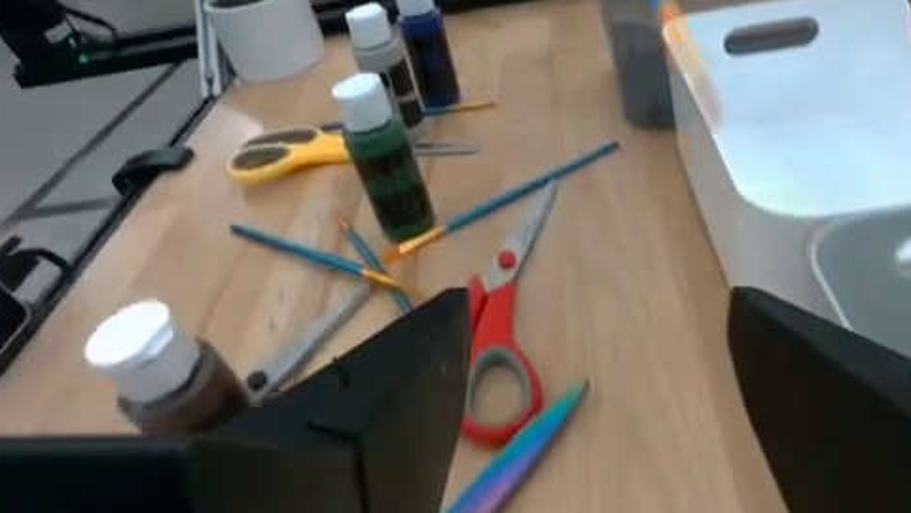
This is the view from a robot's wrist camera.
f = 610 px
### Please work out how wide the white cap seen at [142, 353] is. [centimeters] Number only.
3.3

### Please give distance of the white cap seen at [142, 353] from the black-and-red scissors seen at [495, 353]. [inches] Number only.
5.6

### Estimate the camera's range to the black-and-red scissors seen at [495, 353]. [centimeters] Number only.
28.4

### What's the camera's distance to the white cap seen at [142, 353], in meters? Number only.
0.191

